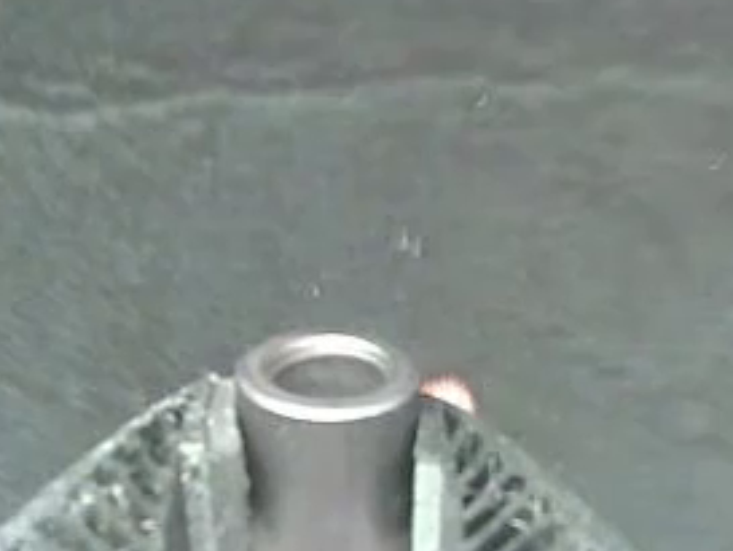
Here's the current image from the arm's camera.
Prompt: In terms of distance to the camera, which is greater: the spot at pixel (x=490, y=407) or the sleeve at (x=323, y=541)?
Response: The spot at pixel (x=490, y=407) is further away.

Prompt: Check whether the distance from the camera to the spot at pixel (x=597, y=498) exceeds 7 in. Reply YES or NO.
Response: YES

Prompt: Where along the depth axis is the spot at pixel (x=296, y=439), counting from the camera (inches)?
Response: 4.9 in from the camera.

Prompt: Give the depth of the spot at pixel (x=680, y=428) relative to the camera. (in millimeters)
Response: 219 mm or so.

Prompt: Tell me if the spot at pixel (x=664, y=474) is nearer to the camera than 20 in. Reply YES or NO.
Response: YES

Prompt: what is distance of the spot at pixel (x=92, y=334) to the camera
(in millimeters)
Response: 243 mm.

